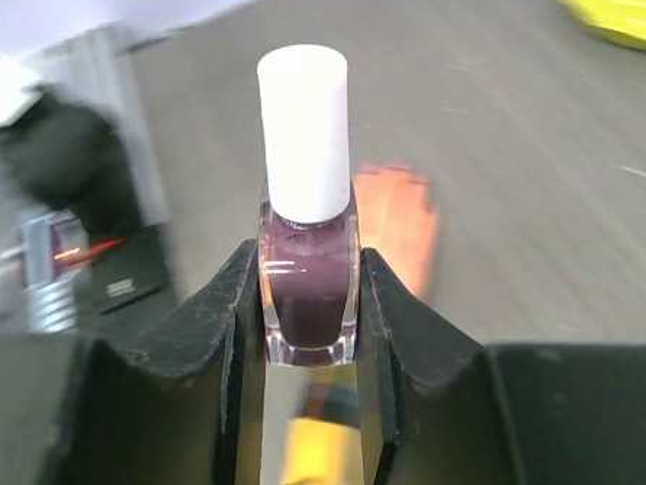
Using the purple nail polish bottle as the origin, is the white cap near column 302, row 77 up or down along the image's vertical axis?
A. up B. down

A.

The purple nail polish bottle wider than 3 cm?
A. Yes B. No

B.

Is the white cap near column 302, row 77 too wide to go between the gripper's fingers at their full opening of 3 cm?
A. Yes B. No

B.

